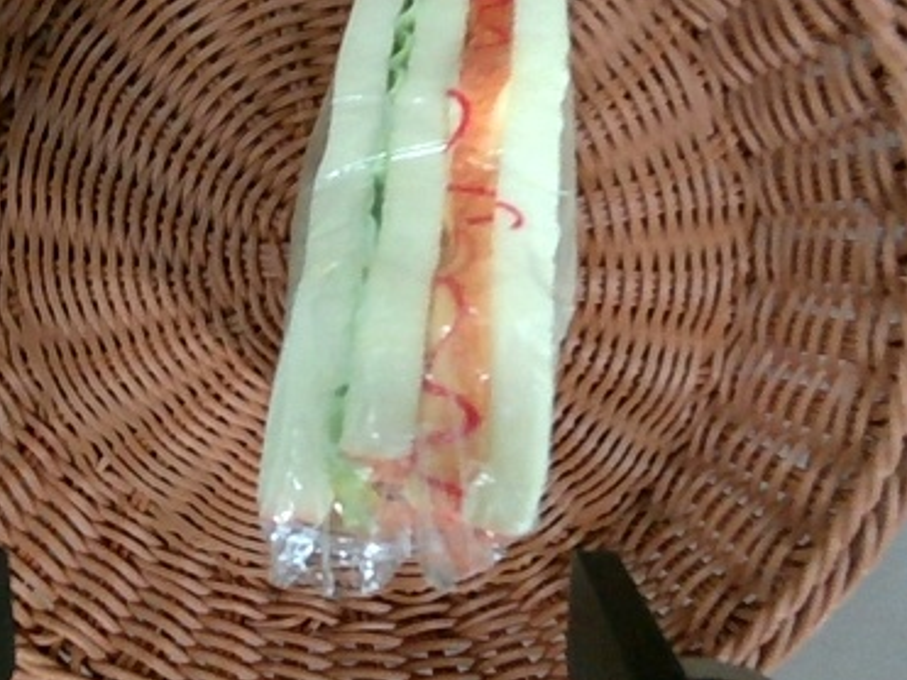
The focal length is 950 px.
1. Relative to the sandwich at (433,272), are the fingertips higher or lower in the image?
lower
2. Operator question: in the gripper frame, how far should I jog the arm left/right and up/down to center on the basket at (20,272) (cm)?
8.9 left, 2.9 up
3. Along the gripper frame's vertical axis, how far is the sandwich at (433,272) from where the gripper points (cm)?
4.7 up
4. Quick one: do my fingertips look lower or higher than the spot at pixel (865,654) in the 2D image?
higher
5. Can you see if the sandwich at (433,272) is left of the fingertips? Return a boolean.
false
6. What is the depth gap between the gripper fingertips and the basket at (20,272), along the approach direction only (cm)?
12.1
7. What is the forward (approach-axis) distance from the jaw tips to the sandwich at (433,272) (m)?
0.021
